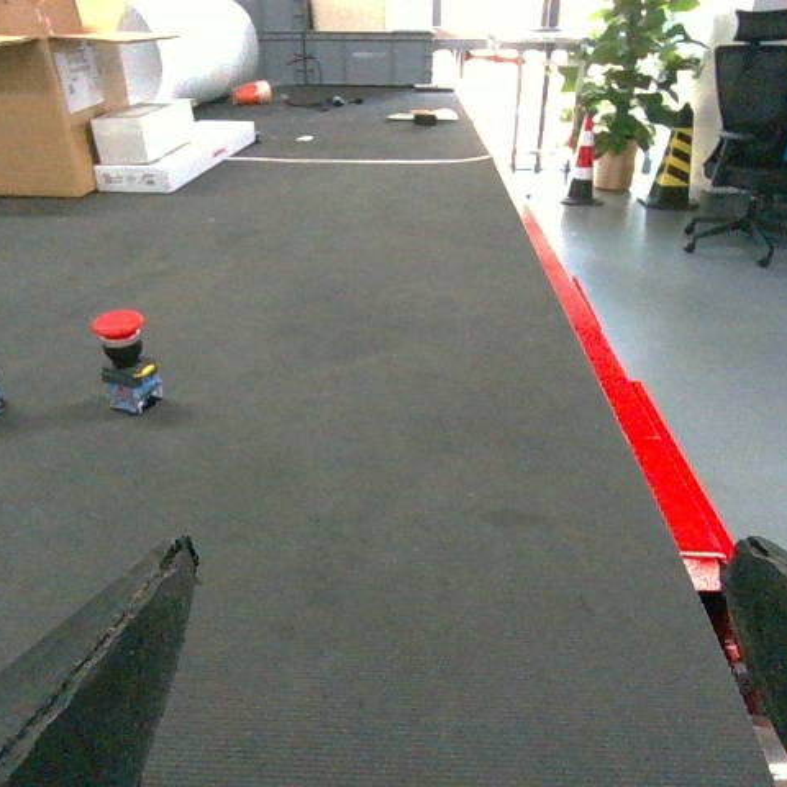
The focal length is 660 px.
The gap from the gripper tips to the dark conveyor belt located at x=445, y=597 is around 29 cm.
